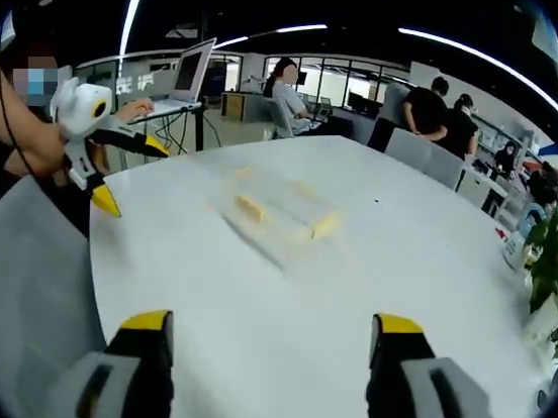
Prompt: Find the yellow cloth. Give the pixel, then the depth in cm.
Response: can't see any yellow cloth

